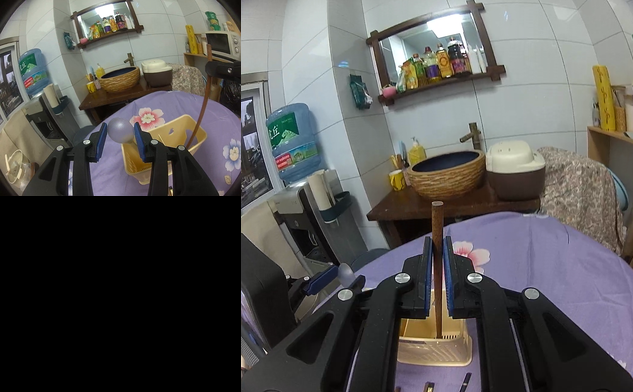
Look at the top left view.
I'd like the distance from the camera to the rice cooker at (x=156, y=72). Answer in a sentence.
The rice cooker at (x=156, y=72) sits 56.9 centimeters from the camera.
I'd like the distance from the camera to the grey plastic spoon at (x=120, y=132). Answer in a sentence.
The grey plastic spoon at (x=120, y=132) sits 11.6 centimeters from the camera.
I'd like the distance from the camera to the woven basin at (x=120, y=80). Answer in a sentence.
The woven basin at (x=120, y=80) sits 66.3 centimeters from the camera.
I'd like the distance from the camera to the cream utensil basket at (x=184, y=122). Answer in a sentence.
The cream utensil basket at (x=184, y=122) sits 15.3 centimeters from the camera.
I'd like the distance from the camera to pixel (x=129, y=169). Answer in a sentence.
Pixel (x=129, y=169) sits 10.4 centimeters from the camera.
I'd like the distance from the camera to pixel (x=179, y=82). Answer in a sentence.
Pixel (x=179, y=82) sits 62.6 centimeters from the camera.
